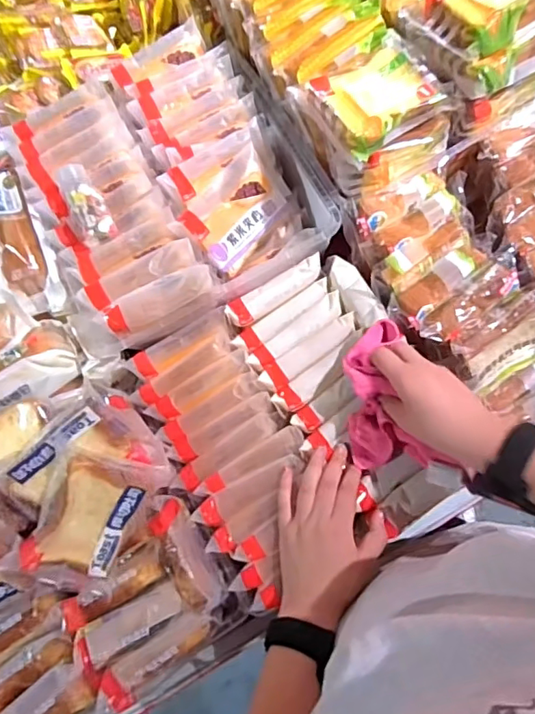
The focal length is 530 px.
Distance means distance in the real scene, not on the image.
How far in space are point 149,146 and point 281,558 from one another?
465 millimetres

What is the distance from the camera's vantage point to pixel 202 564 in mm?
558

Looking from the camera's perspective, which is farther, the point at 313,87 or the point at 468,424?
the point at 313,87

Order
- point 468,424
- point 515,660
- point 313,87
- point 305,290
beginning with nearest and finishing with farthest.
point 515,660 < point 468,424 < point 313,87 < point 305,290

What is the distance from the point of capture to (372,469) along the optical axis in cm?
54.7

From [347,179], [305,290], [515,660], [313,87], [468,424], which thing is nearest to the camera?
[515,660]

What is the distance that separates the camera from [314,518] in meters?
0.520

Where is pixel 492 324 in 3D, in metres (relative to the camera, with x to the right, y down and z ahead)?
(0.228, -0.034, 0.525)

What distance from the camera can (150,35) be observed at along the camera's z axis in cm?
66.5

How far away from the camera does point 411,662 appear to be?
0.327m

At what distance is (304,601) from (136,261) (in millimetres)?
373

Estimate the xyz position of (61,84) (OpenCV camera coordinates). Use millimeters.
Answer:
(-254, -338, 652)

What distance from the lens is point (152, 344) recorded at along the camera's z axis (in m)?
0.618

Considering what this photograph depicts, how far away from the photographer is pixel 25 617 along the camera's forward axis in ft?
1.871

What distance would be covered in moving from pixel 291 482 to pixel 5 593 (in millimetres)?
292

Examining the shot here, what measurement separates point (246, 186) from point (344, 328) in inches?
7.53

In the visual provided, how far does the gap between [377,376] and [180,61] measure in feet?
1.422

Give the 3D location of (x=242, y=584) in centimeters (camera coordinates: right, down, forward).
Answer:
(-2.4, 23.1, 55.9)

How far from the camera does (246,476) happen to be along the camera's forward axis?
57.3cm

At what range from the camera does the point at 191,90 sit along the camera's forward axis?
600 mm

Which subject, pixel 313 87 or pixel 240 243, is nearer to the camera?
pixel 313 87

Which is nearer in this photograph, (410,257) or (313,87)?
(313,87)

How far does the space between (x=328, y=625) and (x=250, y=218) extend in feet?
1.361
